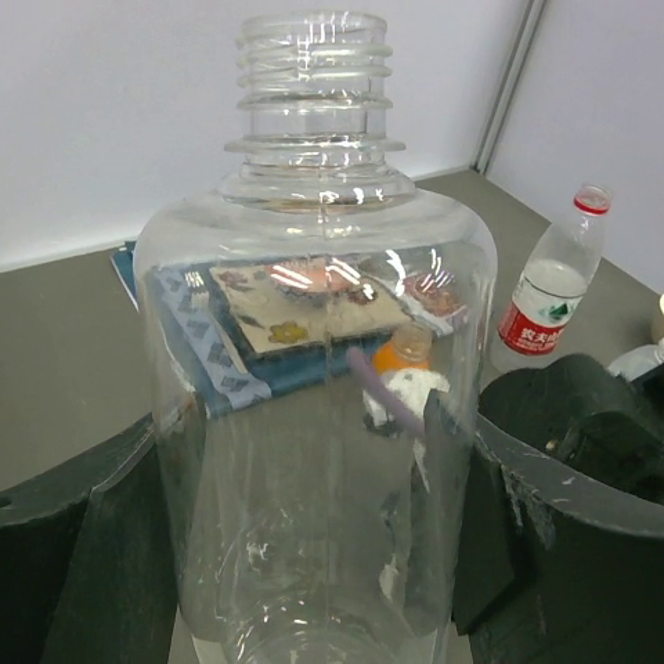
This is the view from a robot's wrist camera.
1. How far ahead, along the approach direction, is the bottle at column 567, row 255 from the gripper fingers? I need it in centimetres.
30.5 cm or so.
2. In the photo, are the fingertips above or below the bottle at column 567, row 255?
In the photo, the fingertips are below the bottle at column 567, row 255.
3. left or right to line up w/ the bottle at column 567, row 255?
Right, judging by the image.
